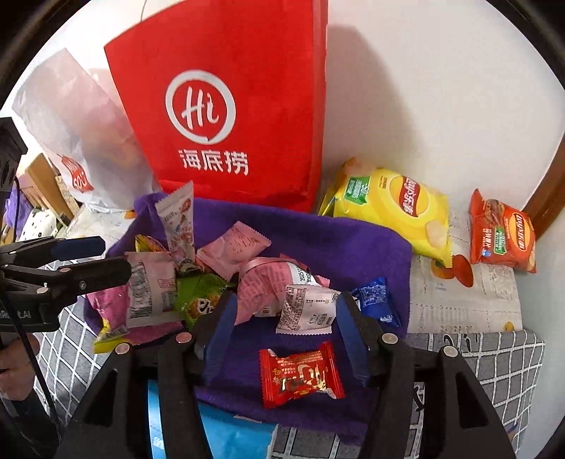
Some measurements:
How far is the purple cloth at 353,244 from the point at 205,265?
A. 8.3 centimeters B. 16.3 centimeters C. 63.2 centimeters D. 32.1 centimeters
B.
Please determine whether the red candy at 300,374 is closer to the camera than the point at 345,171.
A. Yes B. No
A.
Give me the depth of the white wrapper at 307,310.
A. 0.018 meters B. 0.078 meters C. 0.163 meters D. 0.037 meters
C.
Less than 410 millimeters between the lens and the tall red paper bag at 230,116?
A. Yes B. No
A.
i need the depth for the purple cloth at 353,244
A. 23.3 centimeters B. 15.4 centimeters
A.
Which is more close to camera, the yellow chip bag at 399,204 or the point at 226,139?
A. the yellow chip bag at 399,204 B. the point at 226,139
B.
